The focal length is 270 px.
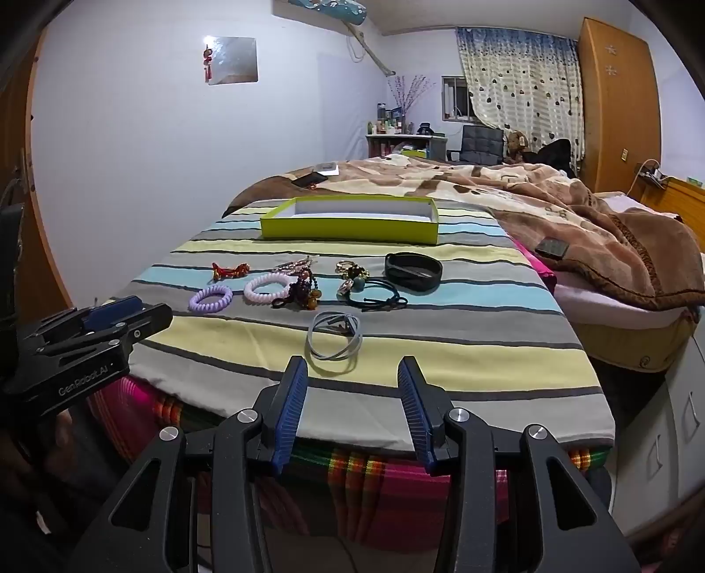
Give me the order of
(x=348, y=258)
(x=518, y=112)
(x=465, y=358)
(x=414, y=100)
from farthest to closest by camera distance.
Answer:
(x=414, y=100), (x=518, y=112), (x=348, y=258), (x=465, y=358)

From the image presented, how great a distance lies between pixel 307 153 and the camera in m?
2.003

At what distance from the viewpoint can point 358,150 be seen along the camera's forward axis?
97.68 inches

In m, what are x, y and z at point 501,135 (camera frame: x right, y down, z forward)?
(1.415, -1.515, 1.933)

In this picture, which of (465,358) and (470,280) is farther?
(470,280)

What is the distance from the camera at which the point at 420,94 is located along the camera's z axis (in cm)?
228.6

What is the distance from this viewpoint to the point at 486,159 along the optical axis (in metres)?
2.101

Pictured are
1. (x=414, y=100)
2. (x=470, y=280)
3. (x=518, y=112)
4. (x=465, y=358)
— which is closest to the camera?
(x=465, y=358)

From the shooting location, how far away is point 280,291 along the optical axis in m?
0.282

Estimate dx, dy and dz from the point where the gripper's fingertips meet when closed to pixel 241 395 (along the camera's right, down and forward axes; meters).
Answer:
(-0.076, 0.031, 0.037)

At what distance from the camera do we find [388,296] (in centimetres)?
26.5

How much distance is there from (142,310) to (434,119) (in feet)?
10.191

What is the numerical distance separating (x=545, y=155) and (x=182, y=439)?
274.2 cm

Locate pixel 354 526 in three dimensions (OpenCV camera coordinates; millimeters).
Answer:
(2, 153, 131)

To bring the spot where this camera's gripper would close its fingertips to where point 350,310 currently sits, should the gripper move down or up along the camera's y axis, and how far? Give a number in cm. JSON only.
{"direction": "up", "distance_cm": 2.3}

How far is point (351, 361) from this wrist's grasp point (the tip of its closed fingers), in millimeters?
64

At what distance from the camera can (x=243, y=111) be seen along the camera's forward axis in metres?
1.410

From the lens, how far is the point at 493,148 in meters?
2.030

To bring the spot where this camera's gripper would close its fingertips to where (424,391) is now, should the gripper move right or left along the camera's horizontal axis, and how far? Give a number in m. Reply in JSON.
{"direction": "right", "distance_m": 0.025}

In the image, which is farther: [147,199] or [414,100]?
[414,100]

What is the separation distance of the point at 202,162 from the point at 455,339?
1752mm

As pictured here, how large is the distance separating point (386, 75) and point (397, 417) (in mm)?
3430

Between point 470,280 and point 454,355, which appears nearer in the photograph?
point 454,355

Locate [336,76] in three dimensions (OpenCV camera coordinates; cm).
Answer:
(-13.2, -201.6, 188.1)

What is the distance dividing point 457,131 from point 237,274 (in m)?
2.891

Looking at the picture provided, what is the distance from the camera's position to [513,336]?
0.662 feet

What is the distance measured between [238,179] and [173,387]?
5.880 feet
